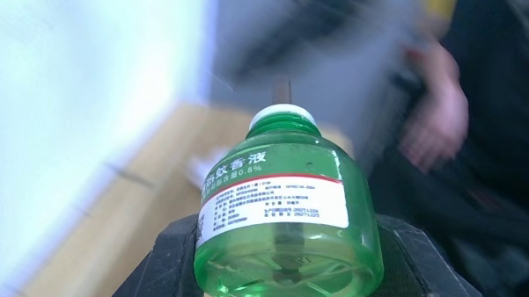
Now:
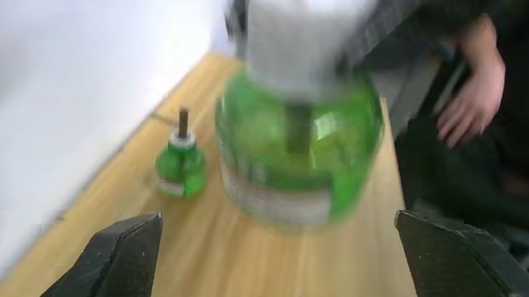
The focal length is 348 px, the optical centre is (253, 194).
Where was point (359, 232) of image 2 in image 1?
hidden
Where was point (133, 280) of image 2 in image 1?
on the gripper
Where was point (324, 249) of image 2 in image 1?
hidden
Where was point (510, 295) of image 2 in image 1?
on the gripper
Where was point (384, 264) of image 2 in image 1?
out of view
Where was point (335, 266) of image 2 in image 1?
out of view
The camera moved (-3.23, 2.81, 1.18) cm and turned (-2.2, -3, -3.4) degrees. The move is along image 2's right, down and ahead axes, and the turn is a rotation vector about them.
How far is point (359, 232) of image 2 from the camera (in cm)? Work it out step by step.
In image 1: hidden, so can't triangulate
Estimated depth ≈ 30.8 cm
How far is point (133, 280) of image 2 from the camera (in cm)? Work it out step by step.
In image 1: it moves with the camera, so can't triangulate
Estimated depth ≈ 7.7 cm
